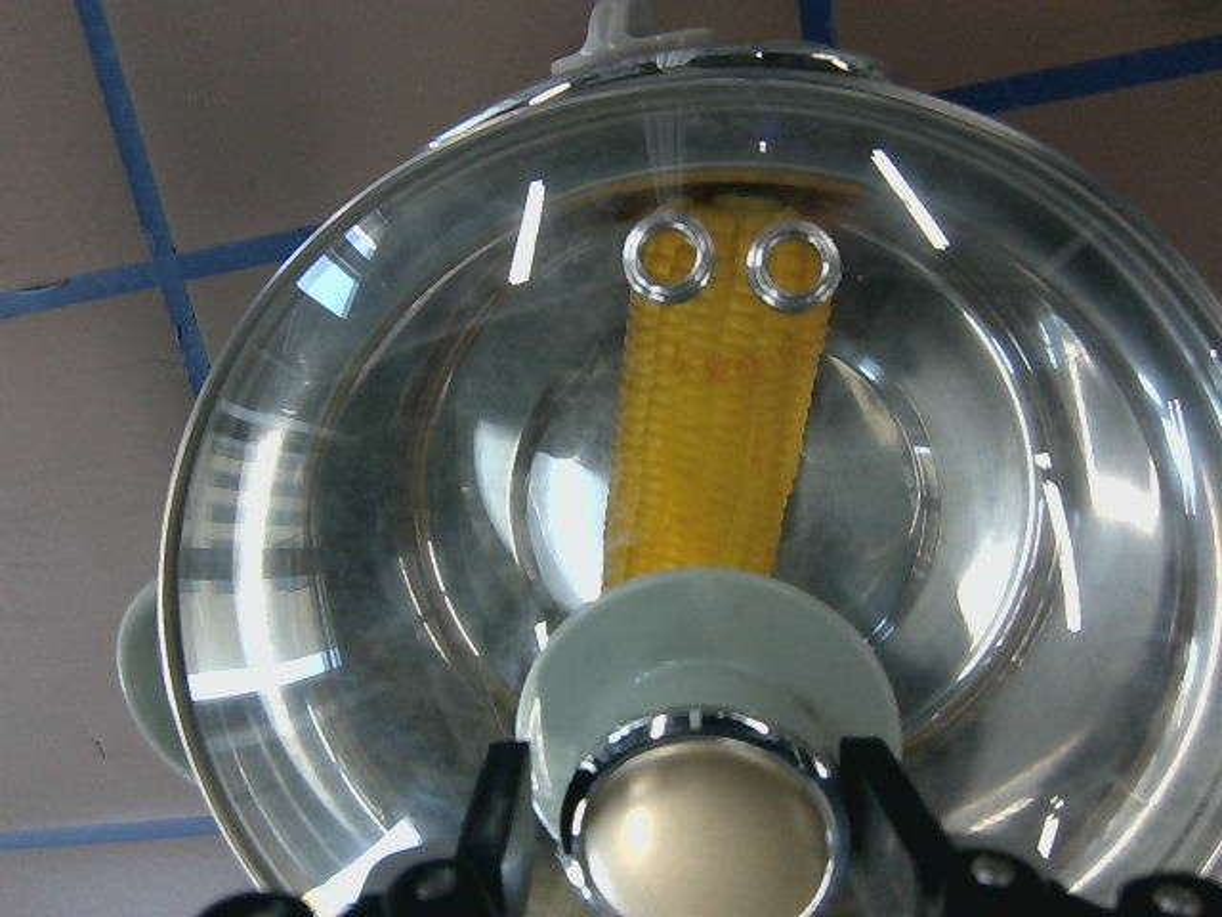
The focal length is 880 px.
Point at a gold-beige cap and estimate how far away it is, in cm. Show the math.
Position in the image: (711, 830)
Edge pixels: (579, 826), (833, 826)
Apparent span = 833 - 579 = 254 px
True span ~ 3.8 cm
Depth = focal length * true span / apparent span = 880 * 3.8 / 254 = 13.2 cm
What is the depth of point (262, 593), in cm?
21.2
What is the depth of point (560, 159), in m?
0.180
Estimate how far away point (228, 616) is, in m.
0.207
